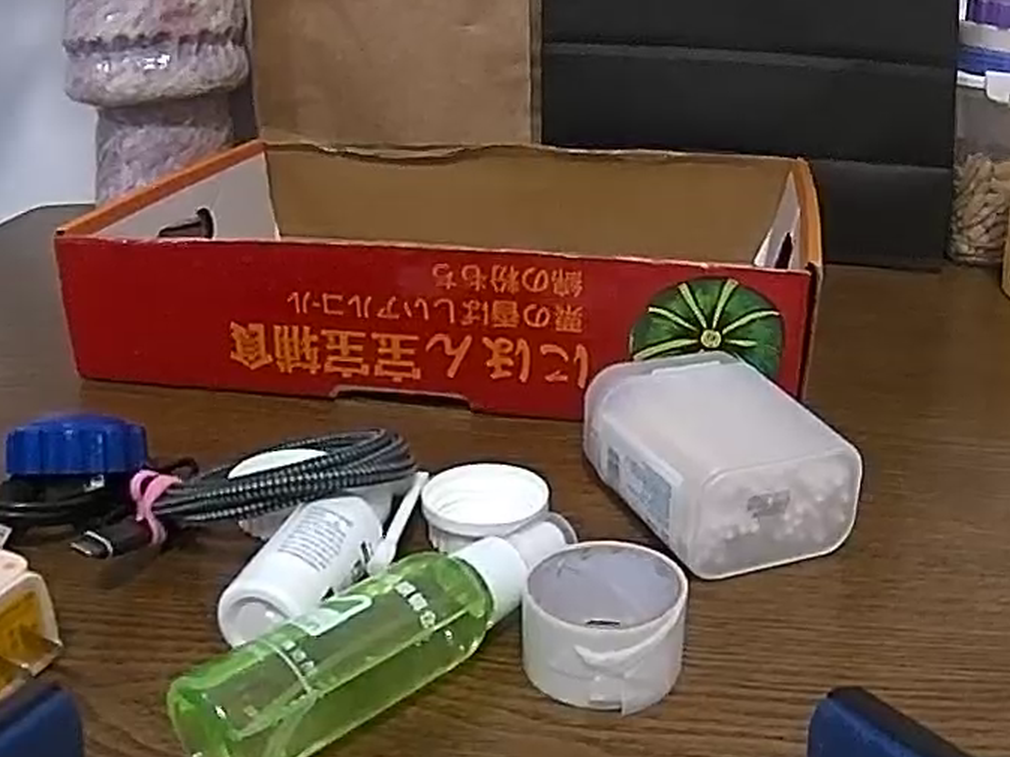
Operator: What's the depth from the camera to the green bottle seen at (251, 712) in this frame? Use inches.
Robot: 9.8
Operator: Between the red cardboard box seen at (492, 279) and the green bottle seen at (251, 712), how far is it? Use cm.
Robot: 22.8
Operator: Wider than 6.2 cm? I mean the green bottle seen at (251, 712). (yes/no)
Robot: no
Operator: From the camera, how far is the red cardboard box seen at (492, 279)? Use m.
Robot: 0.431
